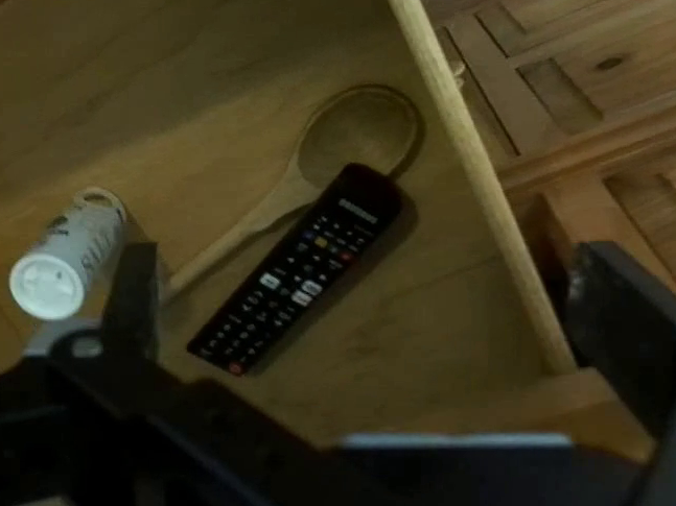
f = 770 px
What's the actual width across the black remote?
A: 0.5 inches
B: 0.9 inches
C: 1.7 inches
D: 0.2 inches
C

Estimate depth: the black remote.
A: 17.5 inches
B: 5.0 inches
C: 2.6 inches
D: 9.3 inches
A

